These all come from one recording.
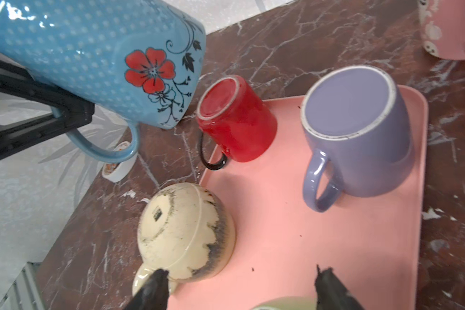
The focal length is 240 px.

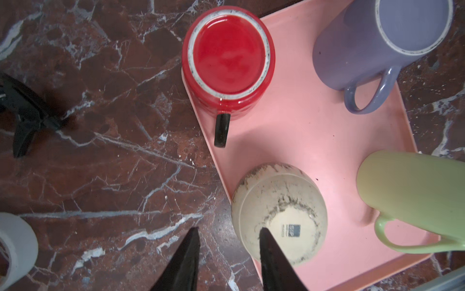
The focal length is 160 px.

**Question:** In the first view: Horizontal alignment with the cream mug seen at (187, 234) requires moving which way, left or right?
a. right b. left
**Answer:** b. left

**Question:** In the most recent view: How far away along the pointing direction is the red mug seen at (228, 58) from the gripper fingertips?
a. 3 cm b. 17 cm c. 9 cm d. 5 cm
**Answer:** c. 9 cm

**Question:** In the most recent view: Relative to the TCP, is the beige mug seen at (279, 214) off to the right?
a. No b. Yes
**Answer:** b. Yes

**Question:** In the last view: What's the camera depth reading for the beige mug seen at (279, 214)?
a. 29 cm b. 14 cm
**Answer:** b. 14 cm

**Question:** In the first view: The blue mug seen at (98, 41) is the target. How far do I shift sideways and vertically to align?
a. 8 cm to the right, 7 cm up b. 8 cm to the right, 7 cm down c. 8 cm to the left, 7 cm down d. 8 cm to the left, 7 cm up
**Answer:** d. 8 cm to the left, 7 cm up

